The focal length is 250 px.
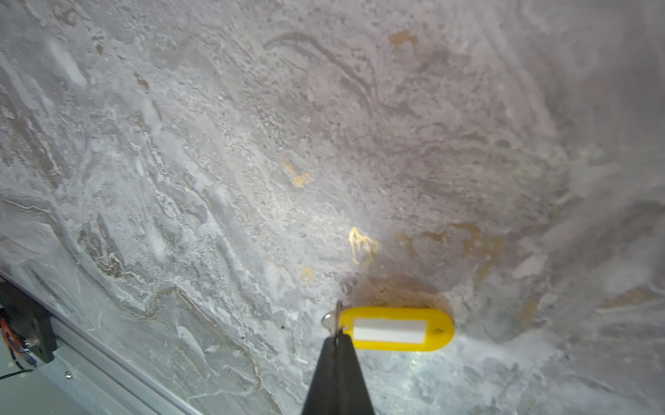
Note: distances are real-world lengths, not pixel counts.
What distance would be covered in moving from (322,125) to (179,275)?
137 mm

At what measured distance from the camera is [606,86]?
0.227 feet

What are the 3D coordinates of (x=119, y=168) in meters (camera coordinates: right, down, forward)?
(-0.134, -0.023, 0.161)

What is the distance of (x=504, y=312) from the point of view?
0.317ft

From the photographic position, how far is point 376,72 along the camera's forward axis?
0.090m

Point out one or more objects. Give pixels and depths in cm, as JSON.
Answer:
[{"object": "keys", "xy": [399, 329], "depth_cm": 10.6}]

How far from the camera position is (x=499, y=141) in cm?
8.2

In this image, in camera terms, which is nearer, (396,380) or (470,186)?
(470,186)

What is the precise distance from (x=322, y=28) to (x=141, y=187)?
0.140 meters

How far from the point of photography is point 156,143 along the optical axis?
14.2 centimetres

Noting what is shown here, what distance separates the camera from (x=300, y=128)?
107 mm

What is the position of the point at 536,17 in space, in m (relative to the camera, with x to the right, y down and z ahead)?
(0.058, -0.051, 0.071)

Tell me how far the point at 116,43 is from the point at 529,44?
183 mm

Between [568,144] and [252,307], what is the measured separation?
0.519 ft

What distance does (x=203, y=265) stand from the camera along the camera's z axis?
15.6cm

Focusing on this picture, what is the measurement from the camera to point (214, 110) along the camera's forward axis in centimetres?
12.1

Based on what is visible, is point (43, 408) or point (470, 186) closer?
point (470, 186)

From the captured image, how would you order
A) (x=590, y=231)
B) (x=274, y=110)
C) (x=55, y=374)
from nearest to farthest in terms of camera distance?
(x=590, y=231) → (x=274, y=110) → (x=55, y=374)
